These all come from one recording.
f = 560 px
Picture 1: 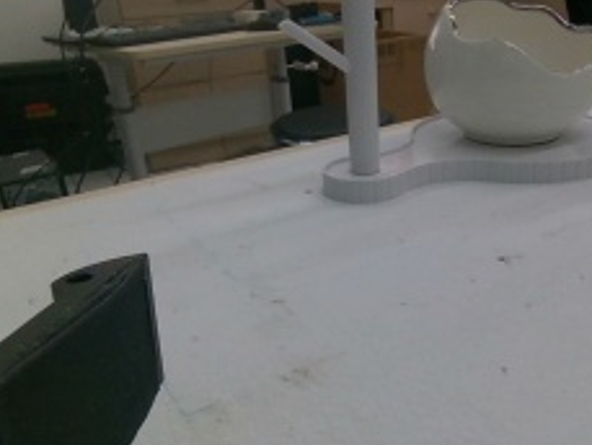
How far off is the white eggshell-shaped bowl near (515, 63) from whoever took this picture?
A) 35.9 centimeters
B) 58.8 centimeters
A

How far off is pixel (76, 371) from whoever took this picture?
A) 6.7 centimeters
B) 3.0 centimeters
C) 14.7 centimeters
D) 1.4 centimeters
A

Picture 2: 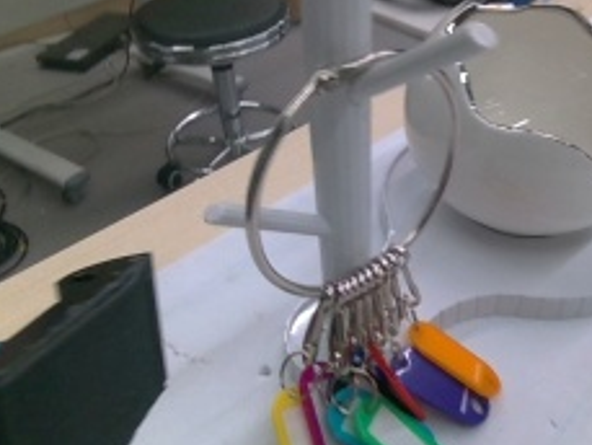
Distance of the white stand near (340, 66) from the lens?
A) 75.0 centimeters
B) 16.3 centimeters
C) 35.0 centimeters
B

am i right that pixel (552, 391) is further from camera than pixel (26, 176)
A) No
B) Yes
A

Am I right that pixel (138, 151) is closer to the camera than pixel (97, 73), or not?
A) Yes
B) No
A

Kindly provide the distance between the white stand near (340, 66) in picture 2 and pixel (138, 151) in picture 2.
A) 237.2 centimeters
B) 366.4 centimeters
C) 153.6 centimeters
C

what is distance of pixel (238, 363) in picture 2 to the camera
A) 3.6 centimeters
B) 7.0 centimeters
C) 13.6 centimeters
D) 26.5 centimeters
D

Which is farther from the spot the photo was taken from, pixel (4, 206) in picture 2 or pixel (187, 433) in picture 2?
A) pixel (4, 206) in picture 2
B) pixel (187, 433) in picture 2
A

